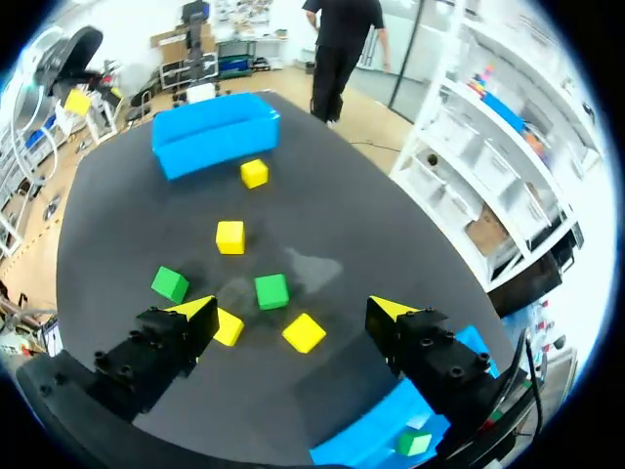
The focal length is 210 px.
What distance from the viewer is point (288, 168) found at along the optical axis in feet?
1.155

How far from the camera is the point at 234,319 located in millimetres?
176

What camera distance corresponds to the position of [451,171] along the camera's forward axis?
3.449 ft

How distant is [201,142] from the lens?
0.285 m

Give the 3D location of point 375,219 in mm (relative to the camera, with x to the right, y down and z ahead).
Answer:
(118, -14, 311)

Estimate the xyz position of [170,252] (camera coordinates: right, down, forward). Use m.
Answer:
(-0.172, 0.032, 0.234)

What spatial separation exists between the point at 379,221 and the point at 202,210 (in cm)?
27.0

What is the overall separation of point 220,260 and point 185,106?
351mm

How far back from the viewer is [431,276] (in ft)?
0.860

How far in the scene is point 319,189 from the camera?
33.3 centimetres

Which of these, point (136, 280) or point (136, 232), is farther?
point (136, 232)

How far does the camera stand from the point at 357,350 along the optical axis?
0.198 metres

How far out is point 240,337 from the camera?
0.631 ft

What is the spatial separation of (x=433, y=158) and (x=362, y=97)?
2.312 m

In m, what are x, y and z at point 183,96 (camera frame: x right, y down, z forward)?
(-1.442, -1.623, 1.849)

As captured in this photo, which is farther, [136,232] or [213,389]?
[136,232]

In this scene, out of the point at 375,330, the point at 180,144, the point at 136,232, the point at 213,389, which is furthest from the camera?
the point at 180,144

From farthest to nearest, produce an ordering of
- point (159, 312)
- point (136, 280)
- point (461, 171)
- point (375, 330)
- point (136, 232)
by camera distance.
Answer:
point (461, 171) > point (136, 232) > point (136, 280) > point (375, 330) > point (159, 312)

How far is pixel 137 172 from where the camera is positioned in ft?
1.008

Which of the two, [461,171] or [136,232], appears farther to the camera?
[461,171]

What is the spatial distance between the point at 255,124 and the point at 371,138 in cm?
191.3

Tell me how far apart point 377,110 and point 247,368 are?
3.065 m

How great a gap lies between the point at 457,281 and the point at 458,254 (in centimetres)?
5.9
